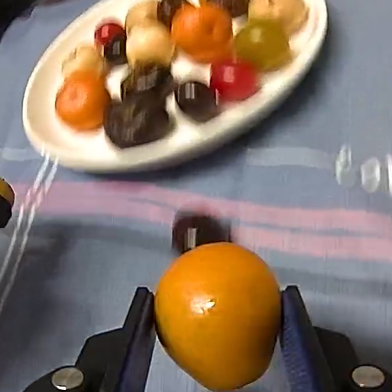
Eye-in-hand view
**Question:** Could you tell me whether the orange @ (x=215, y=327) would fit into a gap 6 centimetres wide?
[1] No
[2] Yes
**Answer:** 2

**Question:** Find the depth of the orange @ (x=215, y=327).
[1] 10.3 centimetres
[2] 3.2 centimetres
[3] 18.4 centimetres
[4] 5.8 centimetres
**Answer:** 1

